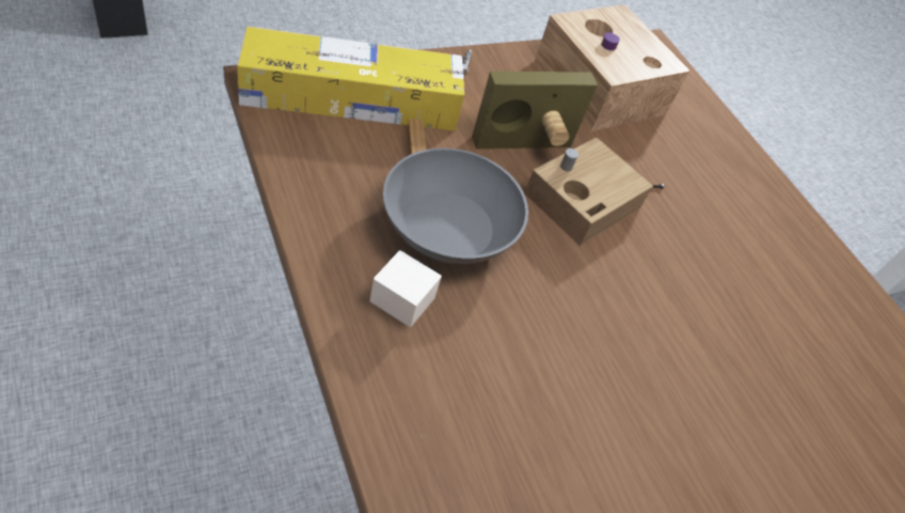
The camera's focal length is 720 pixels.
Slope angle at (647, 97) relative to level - 90 deg
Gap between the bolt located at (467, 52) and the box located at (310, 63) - 39 mm
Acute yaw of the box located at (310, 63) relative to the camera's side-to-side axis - 2 deg
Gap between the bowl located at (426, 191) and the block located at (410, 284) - 13 mm
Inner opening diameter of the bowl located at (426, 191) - 149 mm
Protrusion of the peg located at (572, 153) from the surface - 22 mm
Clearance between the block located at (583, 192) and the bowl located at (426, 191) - 37 mm
